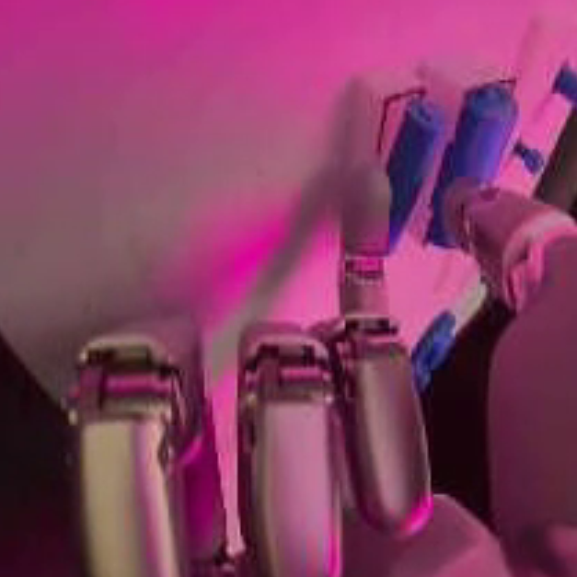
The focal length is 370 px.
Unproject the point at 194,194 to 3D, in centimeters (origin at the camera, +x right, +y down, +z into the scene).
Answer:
(-2.6, -2.0, 10.3)

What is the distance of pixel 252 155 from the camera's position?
4.21 inches

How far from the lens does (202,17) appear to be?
0.252ft

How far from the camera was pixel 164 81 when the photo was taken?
0.265 feet

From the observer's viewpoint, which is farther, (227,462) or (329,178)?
(227,462)

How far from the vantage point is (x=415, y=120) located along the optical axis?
0.351 ft

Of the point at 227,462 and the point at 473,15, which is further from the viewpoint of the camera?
the point at 227,462

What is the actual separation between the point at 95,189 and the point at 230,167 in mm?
37

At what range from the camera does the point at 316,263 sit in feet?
0.507

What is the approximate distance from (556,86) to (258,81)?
201mm

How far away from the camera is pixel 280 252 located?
5.42 inches

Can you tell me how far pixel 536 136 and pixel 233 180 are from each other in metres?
0.239

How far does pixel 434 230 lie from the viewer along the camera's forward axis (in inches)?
5.97

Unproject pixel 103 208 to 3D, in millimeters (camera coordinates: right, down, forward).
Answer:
(-46, -15, 89)

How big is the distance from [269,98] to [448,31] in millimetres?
74

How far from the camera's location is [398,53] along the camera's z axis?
11.2cm

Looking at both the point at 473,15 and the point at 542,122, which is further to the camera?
the point at 542,122

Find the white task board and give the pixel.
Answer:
(131, 40)
